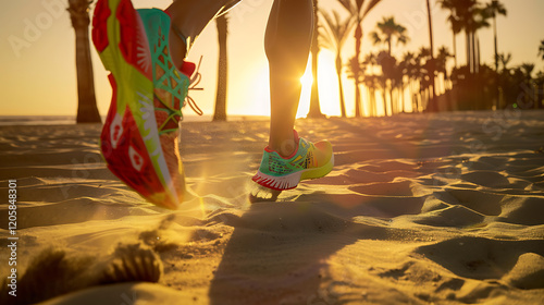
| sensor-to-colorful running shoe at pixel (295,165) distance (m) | 1.71 |
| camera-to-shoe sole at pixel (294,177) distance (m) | 1.71 |
